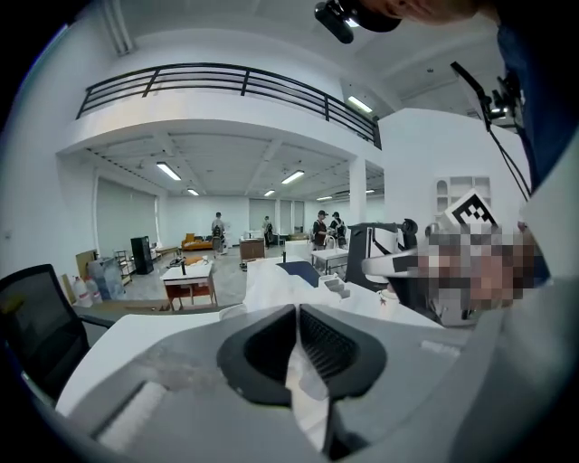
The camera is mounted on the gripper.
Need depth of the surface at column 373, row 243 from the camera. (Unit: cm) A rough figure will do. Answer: around 175cm
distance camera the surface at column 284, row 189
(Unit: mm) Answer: around 5088mm
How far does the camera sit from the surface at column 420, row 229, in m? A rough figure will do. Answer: around 1.96m
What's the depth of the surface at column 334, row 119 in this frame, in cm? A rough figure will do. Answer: around 205cm
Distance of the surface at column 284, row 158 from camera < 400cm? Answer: yes
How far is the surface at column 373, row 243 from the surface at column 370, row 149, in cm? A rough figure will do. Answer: around 202cm
